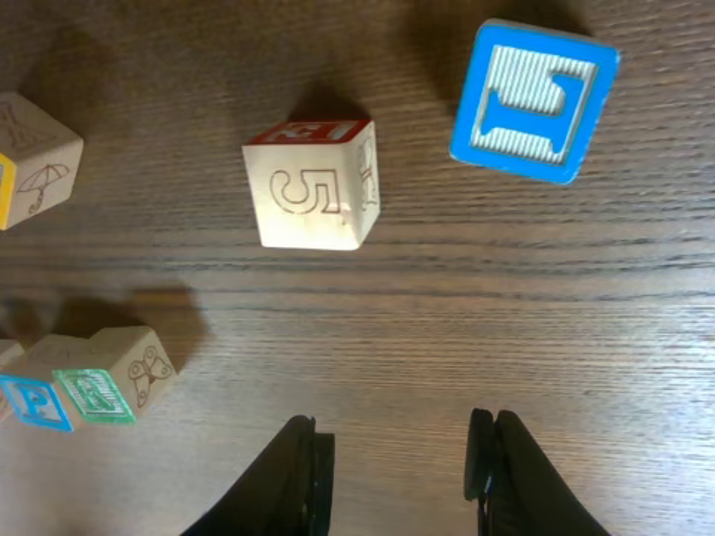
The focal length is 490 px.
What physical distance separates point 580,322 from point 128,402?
181 mm

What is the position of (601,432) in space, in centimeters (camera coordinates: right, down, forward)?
(9.5, 6.4, 18.4)

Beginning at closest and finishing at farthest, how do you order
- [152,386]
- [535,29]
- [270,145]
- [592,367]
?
[535,29], [270,145], [592,367], [152,386]

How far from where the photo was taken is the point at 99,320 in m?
0.228

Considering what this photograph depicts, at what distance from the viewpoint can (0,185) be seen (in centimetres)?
16.1

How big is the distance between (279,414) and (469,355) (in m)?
0.097

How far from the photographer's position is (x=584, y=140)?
108 millimetres

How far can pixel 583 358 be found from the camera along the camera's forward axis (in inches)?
6.73

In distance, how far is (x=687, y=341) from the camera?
0.517 ft

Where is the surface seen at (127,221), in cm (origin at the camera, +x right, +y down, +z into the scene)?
(-9.2, -1.9, 19.5)

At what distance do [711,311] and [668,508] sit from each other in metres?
0.097

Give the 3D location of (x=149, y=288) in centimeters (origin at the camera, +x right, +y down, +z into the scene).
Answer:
(-8.9, 0.9, 21.0)

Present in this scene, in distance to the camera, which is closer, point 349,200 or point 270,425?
point 349,200

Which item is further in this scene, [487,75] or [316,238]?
[316,238]

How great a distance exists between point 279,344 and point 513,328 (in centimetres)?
9.6

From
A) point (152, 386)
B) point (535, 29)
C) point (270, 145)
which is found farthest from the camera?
point (152, 386)

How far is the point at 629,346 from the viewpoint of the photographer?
0.538 ft

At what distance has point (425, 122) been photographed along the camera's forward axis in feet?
0.484

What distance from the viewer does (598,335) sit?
16.5cm

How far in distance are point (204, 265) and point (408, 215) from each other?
87mm

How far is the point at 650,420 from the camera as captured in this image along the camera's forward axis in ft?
0.577

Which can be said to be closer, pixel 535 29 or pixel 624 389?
pixel 535 29

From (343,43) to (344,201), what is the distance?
49 millimetres
